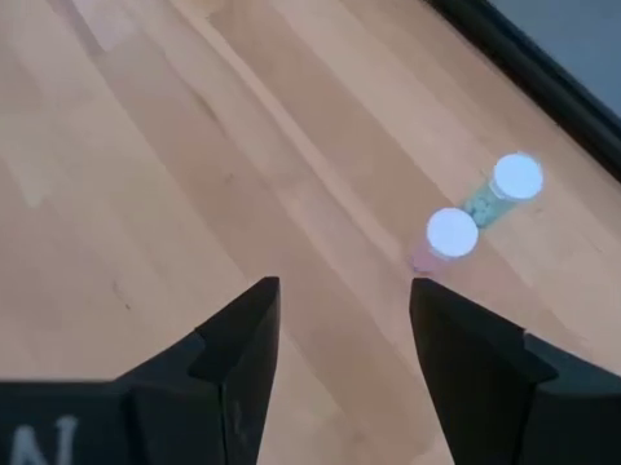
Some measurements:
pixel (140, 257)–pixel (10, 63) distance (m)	0.207
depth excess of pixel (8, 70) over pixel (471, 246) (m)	0.119
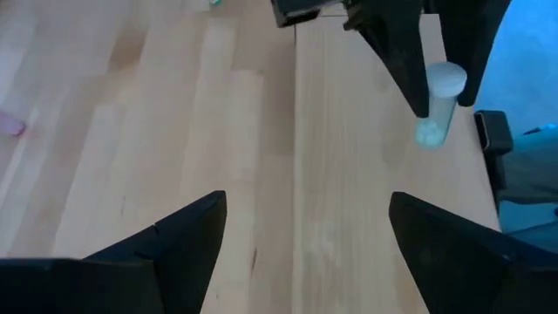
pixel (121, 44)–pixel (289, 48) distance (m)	0.262
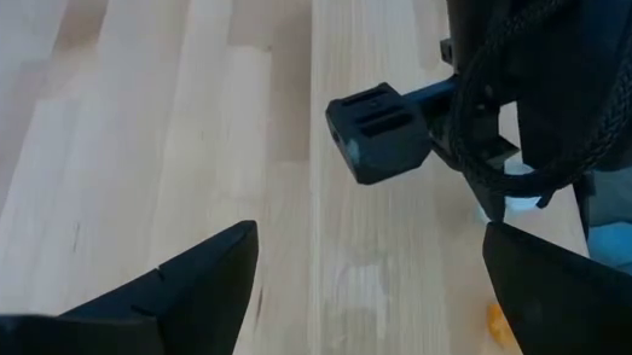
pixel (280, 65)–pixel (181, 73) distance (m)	0.102
